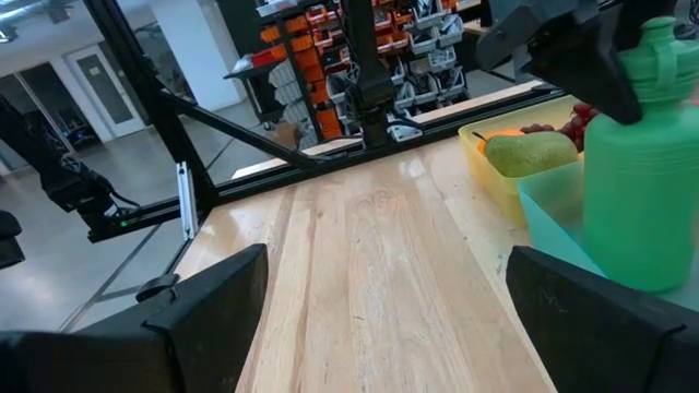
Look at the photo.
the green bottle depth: 225 mm
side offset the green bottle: Right by 175 mm
